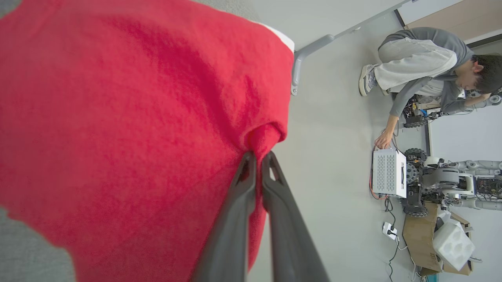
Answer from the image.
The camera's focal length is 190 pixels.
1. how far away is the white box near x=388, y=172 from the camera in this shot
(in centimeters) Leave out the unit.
138.3
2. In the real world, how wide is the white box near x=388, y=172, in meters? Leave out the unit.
0.261
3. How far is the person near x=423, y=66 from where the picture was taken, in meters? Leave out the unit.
1.242
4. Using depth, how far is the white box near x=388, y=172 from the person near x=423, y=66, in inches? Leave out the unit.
29.7
